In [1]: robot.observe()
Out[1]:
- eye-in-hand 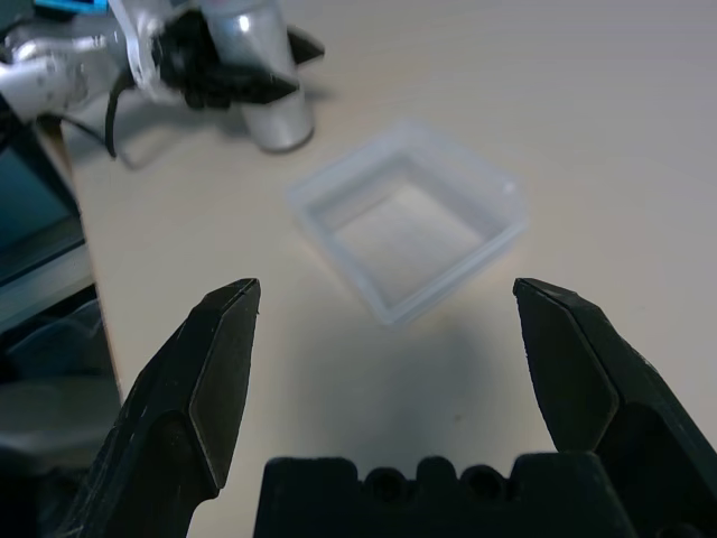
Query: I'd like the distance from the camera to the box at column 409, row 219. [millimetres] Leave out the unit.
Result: 303
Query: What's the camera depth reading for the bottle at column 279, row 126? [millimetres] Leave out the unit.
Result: 357
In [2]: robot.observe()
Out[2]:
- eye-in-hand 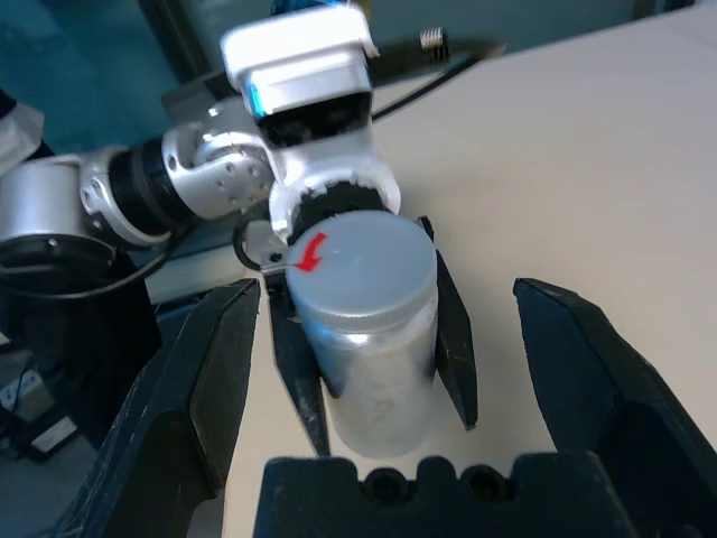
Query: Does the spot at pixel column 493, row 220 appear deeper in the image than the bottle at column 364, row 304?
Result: Yes
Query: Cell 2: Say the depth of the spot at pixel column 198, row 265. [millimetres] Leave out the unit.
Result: 1568
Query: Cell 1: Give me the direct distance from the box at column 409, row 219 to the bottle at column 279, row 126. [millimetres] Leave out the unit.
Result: 139
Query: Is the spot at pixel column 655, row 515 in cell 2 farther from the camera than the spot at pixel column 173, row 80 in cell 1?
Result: No
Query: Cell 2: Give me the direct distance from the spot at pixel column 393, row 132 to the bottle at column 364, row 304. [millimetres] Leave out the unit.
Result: 513
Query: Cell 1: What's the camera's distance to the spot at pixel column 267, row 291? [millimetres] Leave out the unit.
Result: 281
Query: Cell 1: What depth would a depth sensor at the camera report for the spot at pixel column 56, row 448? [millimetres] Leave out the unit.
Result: 405
